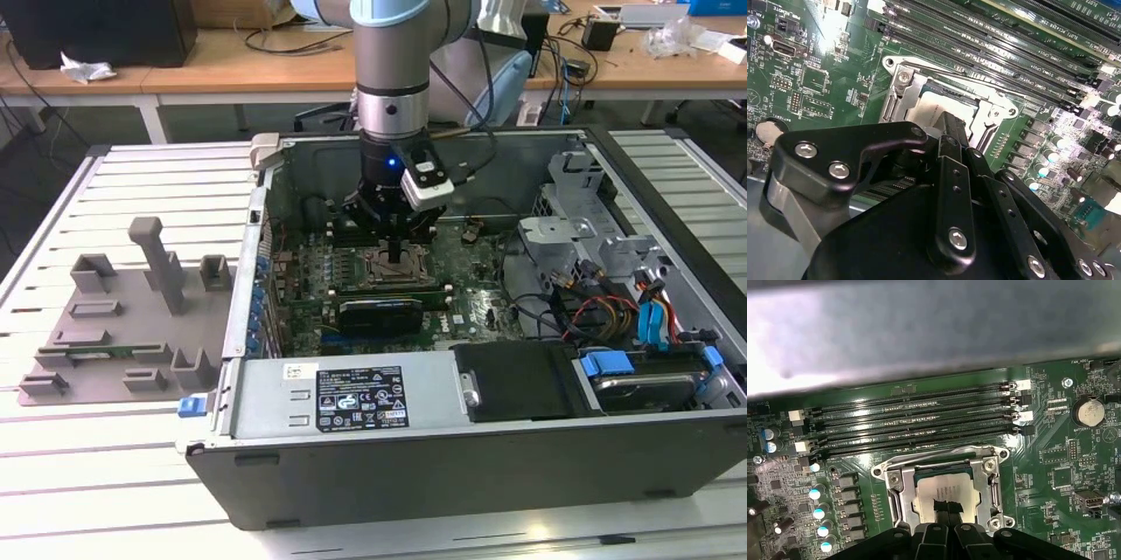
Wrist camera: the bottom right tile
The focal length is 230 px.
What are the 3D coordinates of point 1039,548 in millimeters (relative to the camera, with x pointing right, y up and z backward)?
(44, -52, -94)

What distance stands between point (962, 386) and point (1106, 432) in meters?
0.120

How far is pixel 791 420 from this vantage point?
0.149m

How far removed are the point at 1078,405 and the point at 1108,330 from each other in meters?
0.053

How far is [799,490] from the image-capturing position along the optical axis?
17.3cm

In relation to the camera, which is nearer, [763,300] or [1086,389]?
[763,300]

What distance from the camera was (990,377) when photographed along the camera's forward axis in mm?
166

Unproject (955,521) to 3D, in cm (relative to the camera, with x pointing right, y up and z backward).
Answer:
(1.2, -5.5, -12.9)

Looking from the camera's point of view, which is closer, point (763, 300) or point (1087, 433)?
point (763, 300)

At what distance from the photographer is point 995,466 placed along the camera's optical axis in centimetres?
17.2

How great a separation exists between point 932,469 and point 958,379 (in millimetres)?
68

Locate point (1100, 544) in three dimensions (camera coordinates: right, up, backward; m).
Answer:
(0.141, -0.102, -0.192)

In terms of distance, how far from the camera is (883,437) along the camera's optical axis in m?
0.169

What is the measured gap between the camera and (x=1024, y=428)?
0.163m

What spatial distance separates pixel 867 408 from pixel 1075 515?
18.6 centimetres

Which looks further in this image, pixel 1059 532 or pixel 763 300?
pixel 1059 532

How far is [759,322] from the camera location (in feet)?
0.490

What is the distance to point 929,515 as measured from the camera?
17.3cm

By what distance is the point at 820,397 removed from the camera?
0.537 feet

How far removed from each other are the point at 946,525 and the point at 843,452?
0.092 m

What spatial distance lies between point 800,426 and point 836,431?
0.024 meters
